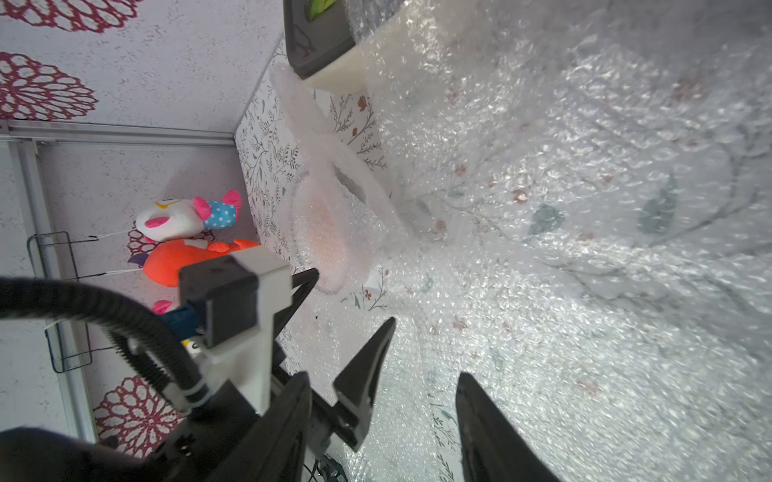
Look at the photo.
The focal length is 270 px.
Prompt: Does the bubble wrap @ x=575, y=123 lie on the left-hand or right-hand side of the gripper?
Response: right

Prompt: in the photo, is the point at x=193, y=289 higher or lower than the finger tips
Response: higher

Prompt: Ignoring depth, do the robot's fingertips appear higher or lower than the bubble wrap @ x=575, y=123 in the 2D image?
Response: lower

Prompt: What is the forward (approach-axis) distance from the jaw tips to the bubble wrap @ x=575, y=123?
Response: about 12.7 cm

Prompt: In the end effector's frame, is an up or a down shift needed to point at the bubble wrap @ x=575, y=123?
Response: up

